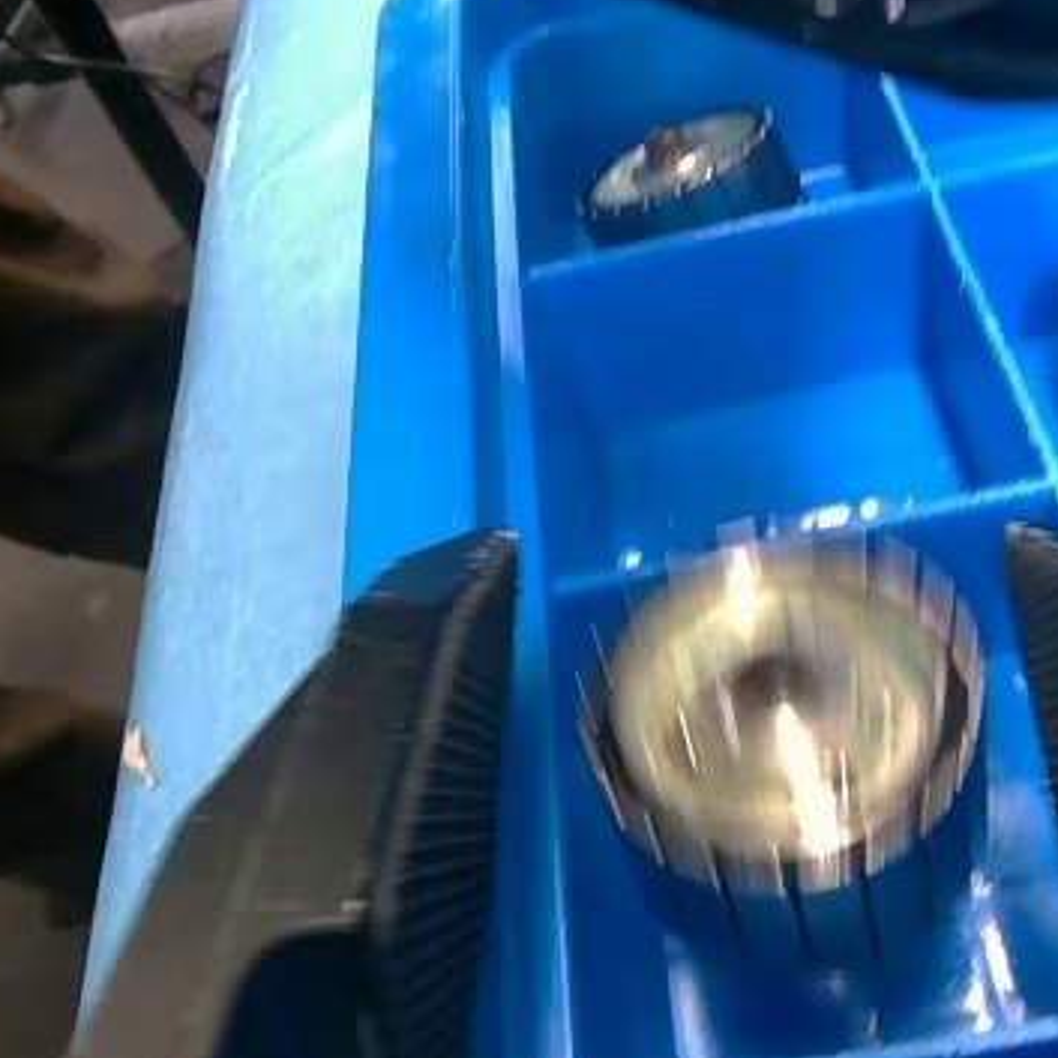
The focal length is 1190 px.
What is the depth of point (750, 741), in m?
0.107
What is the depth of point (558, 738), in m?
0.114
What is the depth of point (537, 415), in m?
0.142
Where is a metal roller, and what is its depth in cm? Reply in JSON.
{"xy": [786, 708], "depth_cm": 10.8}
